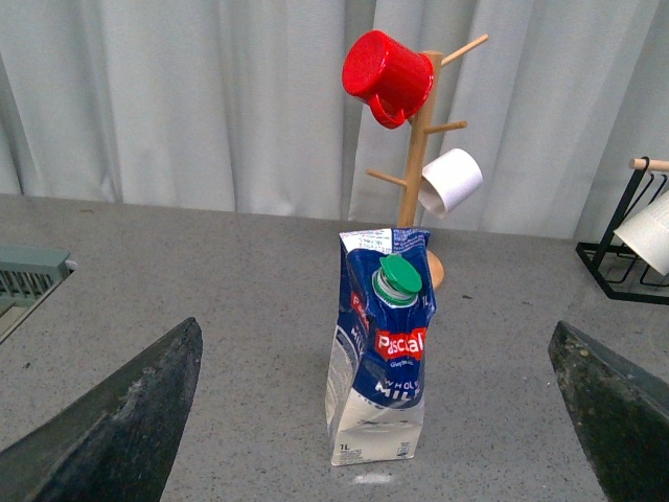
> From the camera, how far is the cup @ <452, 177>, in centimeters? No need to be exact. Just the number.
52
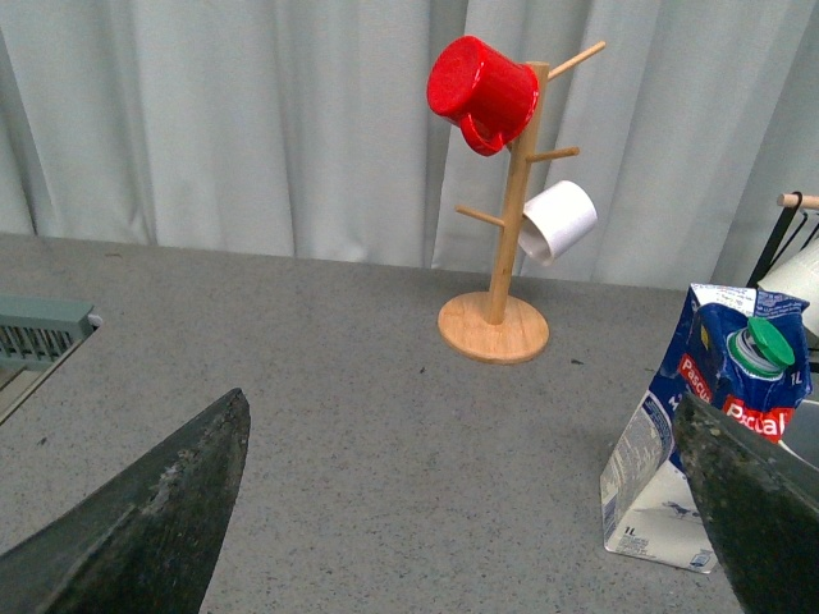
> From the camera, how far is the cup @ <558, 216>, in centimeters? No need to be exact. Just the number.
52
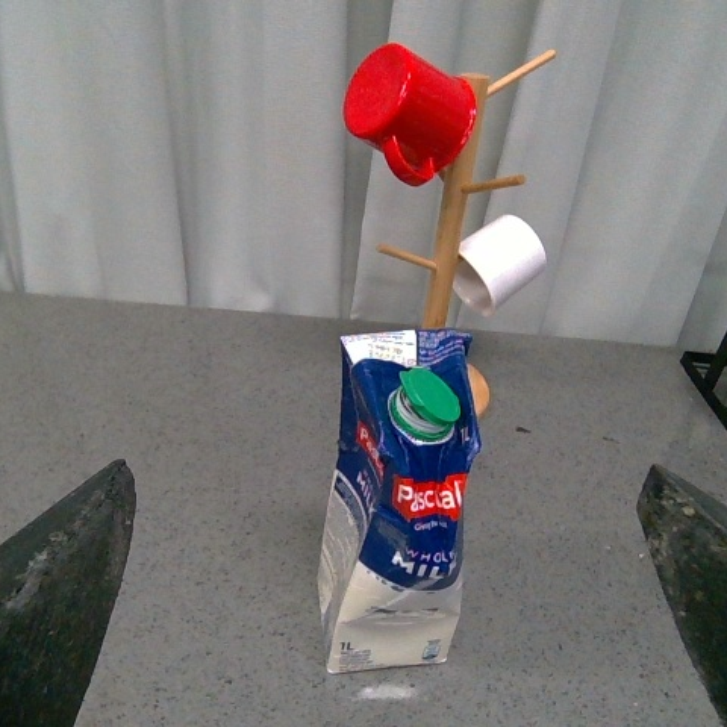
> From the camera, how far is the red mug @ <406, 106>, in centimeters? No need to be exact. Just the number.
40
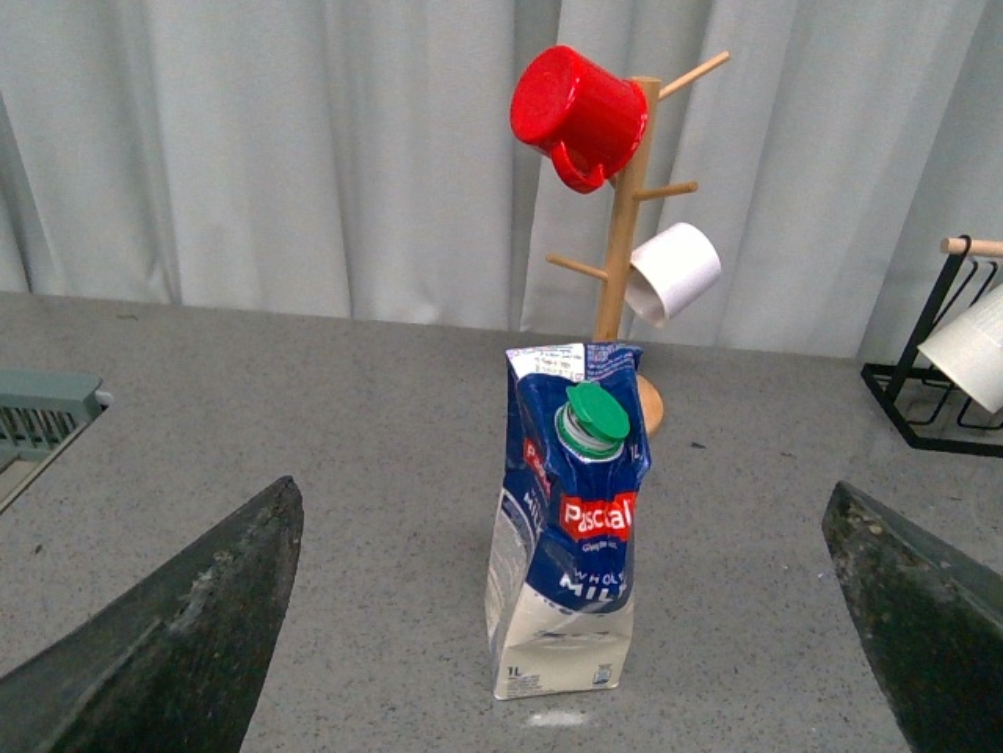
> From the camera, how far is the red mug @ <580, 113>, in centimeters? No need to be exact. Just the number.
40
